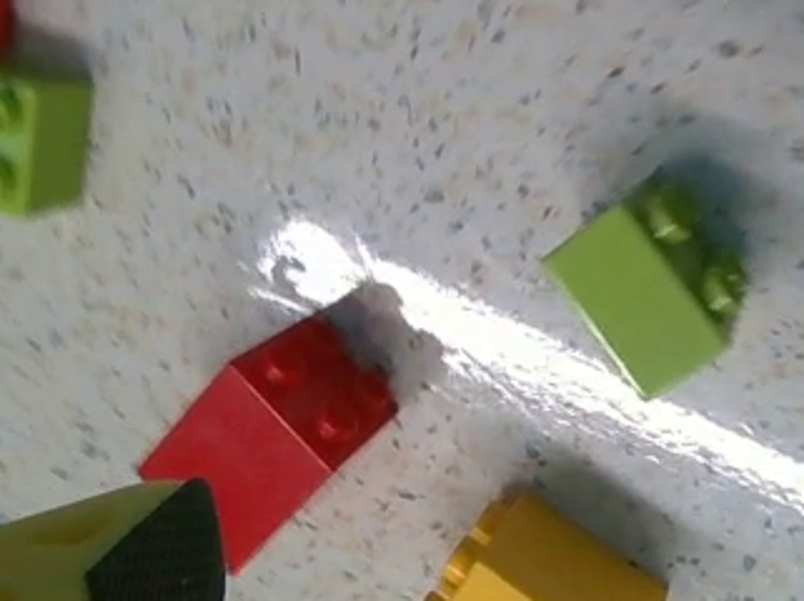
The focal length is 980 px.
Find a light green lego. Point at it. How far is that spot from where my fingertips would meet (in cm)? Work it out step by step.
Where the fingertips would meet: at (559, 529), depth ≈ 9.3 cm
Light green lego: at (659, 294), depth ≈ 17.1 cm
Ahead = object depth - fingertip depth = 17.1 - 9.3 = 7.8 cm
Right of the fingertips ≈ 1.9 cm
Down from the fingertips ≈ -1.2 cm
Straight-line distance = sqrt(ahead^2 + right^2 + down^2) = sqrt(7.8^2 + 1.9^2 + (-1.2)^2) = 8.1 cm
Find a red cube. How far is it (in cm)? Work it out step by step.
Position in the image: (294, 406)
Edge pixels: (212, 380), (319, 486)
Apparent size = sqrt((319 - 212)^2 + (486 - 380)^2) = 151 px
Physical size ≈ 3.1 cm
Depth = focal length * physical size / apparent size = 980 * 3.1 / 151 = 20.1 cm
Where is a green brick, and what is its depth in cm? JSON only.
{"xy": [3, 131], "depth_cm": 21.8}
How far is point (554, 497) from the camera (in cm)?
21.7
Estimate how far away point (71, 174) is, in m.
0.24
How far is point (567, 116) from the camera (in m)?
0.20
